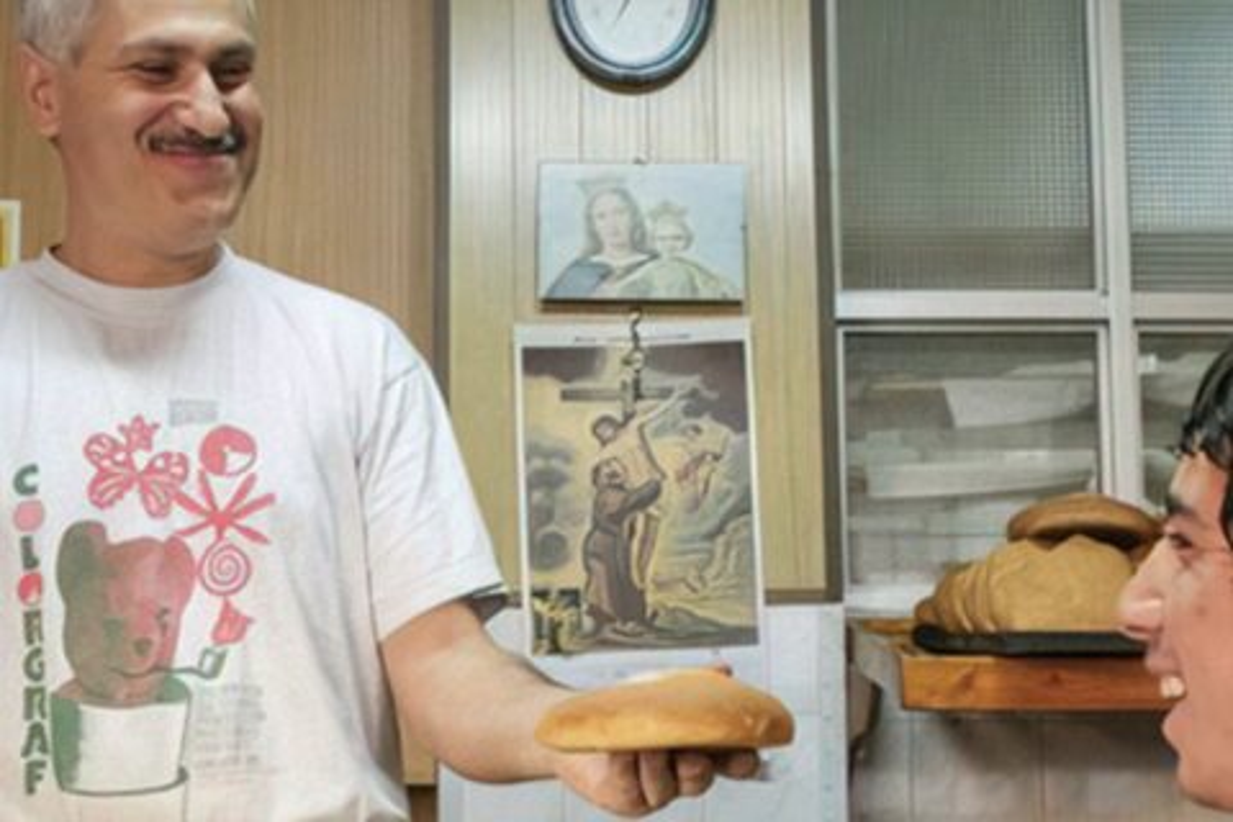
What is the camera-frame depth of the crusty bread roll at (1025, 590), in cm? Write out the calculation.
Edges: (936, 585), (1128, 581)
Real size parallel to the image plane: about 25.7 cm
Size in pixels = sqrt((1128 - 936)^2 + (585 - 581)^2) = 192 px
Focal length: about 1220 px
Depth = focal length * real size / size in pixels = 1220 * 25.7 / 192 = 163.3 cm
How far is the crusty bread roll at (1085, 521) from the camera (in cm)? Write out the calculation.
Edges: (1010, 518), (1159, 531)
Real size parallel to the image plane: about 21.1 cm
Size in pixels = sqrt((1159 - 1010)^2 + (531 - 518)^2) = 150 px
Depth = focal length * real size / size in pixels = 1220 * 21.1 / 150 = 171.6 cm
